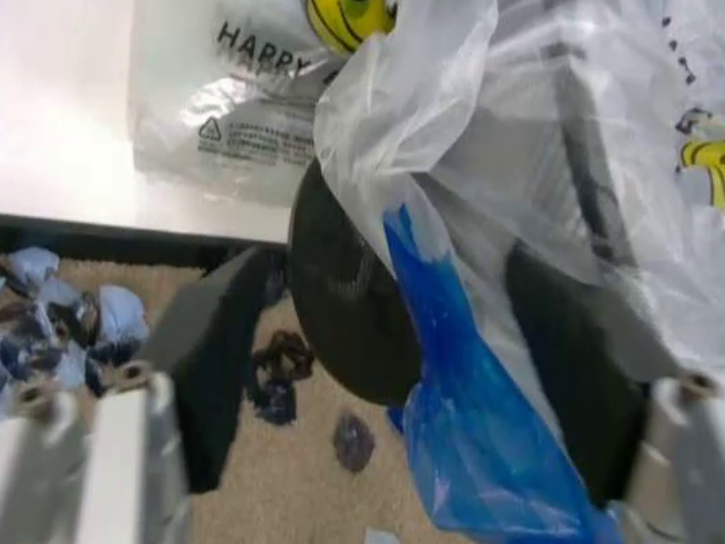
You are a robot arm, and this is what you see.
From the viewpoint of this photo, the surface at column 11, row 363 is 447 mm away.
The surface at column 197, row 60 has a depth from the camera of 334 mm.
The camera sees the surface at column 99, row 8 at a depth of 340 mm.
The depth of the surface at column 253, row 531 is 501 mm.
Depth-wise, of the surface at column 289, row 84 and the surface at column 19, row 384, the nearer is the surface at column 289, row 84.
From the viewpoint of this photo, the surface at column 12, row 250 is 479 mm away.
